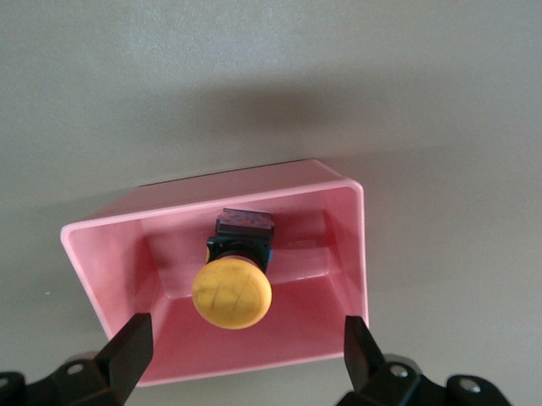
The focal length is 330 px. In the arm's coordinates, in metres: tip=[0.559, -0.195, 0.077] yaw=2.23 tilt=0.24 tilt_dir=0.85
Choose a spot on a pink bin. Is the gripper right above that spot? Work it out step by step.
Pink bin: pixel (136, 253)
Where the gripper would land: (251, 323)
Gap right in the picture ~ -0.075 m
Gap up in the picture ~ 0.009 m
Picture right, in the arm's axes = (cos(yaw), sin(yaw)) = (cos(2.23), sin(2.23)) = (-0.612, 0.790)
Picture up, in the arm's axes = (-sin(yaw), cos(yaw)) = (-0.790, -0.612)
Move = gap right * picture right + gap up * picture up = -0.075 * (-0.612, 0.790) + 0.009 * (-0.790, -0.612) = (0.039, -0.065) m
Target = tip + move = (0.559, -0.195) + (0.039, -0.065) = (0.598, -0.260) m
Length of the move = sqrt(0.039**2 + (-0.065)**2) = 0.076 m
Lined up (within 0.02 m)? 0.076 >= 0.02, so no
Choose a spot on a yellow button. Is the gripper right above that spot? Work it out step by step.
Yellow button: pixel (230, 287)
Where the gripper would land: (251, 323)
Gap right in the picture ~ -0.009 m
Gap up in the picture ~ 0.022 m
Picture right, in the arm's axes = (cos(yaw), sin(yaw)) = (cos(2.23), sin(2.23)) = (-0.612, 0.790)
Picture up, in the arm's axes = (-sin(yaw), cos(yaw)) = (-0.790, -0.612)
Move = gap right * picture right + gap up * picture up = -0.009 * (-0.612, 0.790) + 0.022 * (-0.790, -0.612) = (-0.012, -0.021) m
Target = tip + move = (0.559, -0.195) + (-0.012, -0.021) = (0.547, -0.216) m
Length of the move = sqrt((-0.012)**2 + (-0.021)**2) = 0.024 m
Lined up (within 0.02 m)? 0.024 >= 0.02, so no
